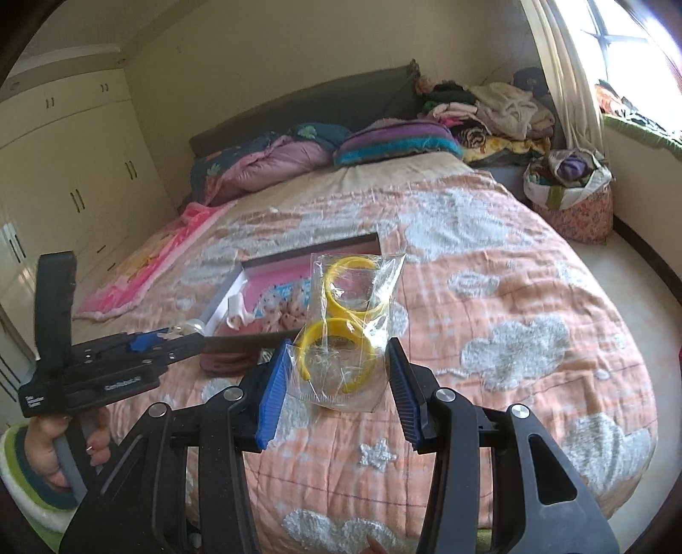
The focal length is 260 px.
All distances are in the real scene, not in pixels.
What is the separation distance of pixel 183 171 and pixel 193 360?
279.2 centimetres

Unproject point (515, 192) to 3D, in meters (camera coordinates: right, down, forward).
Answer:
(1.112, -0.546, 1.308)

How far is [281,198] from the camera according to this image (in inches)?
42.79

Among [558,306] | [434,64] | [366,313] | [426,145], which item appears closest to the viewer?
[366,313]

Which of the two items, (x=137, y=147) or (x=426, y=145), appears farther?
(x=137, y=147)

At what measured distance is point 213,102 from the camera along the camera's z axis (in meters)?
1.92

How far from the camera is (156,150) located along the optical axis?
2.19 m

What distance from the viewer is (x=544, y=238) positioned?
1.200 feet

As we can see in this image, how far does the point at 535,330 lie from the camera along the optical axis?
24.5 centimetres

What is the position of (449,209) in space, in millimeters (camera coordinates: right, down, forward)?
(261, -166, 561)

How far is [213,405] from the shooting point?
0.07 m

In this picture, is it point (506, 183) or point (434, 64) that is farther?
point (434, 64)

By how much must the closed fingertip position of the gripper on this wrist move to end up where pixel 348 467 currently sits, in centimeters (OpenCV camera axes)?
(0.8, 14.0, 7.0)

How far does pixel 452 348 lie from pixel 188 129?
297.2 centimetres

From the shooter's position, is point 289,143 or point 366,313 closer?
point 366,313

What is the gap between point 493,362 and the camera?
24.1 centimetres

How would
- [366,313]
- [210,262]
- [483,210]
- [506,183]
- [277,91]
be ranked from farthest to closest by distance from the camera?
1. [277,91]
2. [506,183]
3. [210,262]
4. [483,210]
5. [366,313]

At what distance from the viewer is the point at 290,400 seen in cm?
28.1

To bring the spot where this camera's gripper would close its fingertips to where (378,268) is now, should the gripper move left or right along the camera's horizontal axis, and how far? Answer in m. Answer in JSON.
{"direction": "right", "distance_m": 0.020}

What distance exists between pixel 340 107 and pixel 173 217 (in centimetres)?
227.6

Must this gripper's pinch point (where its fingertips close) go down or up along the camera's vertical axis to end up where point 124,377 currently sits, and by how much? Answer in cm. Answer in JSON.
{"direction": "down", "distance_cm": 2.5}

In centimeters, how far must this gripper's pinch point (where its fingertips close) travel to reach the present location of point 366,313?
2.6

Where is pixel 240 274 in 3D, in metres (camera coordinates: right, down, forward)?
(-0.211, -0.011, 0.533)

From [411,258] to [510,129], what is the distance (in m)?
1.45

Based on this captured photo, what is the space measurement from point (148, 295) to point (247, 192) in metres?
0.96

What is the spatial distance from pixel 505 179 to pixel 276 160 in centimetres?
138.2

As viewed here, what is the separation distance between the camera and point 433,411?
0.07 metres
